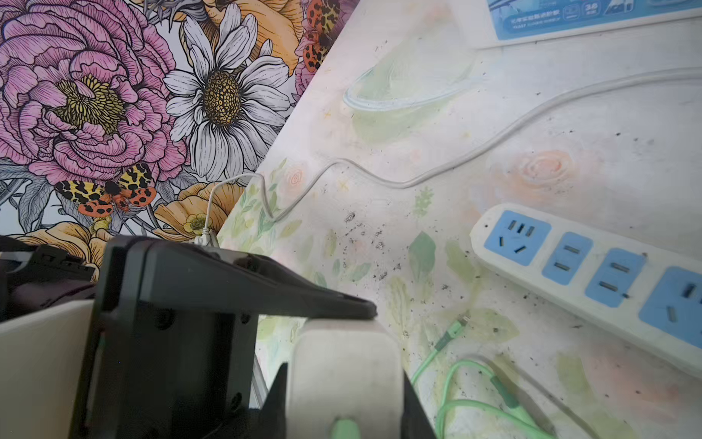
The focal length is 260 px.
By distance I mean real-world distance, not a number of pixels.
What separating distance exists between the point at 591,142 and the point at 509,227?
10.1 centimetres

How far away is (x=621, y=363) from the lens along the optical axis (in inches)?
6.64

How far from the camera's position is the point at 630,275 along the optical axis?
0.161m

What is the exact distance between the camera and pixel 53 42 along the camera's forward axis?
1.361ft

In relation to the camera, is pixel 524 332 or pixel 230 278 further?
pixel 524 332

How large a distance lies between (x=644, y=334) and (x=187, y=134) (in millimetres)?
713

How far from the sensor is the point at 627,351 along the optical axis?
0.555 ft

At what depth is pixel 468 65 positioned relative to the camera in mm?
336

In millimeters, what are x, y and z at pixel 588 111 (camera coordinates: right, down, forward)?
(207, -87, 235)

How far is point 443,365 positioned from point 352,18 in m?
0.670

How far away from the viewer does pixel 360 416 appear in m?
0.076

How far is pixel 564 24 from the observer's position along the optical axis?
0.855 feet

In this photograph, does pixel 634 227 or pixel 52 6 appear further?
pixel 52 6

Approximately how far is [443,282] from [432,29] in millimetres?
363

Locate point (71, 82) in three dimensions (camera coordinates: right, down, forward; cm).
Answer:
(-49.1, -22.3, 44.1)

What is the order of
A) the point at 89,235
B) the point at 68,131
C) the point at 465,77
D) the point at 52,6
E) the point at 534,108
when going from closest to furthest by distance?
1. the point at 534,108
2. the point at 465,77
3. the point at 52,6
4. the point at 68,131
5. the point at 89,235

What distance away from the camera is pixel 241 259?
0.110 meters
